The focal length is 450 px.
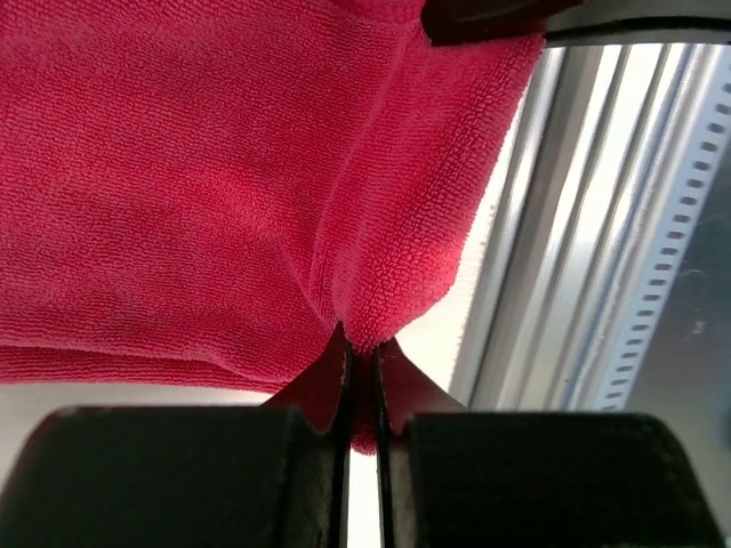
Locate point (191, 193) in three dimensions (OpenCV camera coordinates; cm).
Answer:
(-6.0, -2.7, 15.6)

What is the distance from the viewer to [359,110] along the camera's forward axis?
157 mm

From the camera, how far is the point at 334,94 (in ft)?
0.512

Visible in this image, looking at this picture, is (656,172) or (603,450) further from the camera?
(656,172)

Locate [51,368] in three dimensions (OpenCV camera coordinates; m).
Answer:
(-0.108, 0.033, 0.156)

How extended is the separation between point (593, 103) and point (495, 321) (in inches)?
4.88

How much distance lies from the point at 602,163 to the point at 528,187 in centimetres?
4.5

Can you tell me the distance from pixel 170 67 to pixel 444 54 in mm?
83

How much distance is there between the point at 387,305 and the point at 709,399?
42.4 cm

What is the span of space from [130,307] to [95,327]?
0.013m

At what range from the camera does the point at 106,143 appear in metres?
0.142

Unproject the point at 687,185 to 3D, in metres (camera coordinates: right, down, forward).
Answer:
(0.198, -0.054, 0.288)

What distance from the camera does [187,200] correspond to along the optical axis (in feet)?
0.514

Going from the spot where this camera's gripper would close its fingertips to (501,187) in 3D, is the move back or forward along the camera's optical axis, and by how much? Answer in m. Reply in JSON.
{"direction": "forward", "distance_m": 0.084}

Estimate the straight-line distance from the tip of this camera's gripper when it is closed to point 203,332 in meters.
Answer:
0.060

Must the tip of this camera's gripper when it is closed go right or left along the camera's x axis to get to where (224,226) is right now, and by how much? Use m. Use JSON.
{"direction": "left", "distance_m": 0.049}

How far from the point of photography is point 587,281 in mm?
277

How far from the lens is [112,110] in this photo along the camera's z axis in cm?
14.0

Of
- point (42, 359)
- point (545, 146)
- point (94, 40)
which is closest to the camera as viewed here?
point (94, 40)

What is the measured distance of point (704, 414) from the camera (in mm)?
411

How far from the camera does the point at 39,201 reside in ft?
0.463

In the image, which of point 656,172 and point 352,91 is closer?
point 352,91

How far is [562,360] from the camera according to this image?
0.291 metres

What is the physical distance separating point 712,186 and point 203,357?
1.066 ft

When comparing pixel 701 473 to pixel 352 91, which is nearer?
pixel 352 91

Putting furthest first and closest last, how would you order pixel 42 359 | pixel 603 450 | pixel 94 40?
pixel 42 359
pixel 94 40
pixel 603 450

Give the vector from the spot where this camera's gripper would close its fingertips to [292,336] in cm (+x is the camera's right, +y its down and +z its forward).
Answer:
(-2.6, 0.6, 2.1)
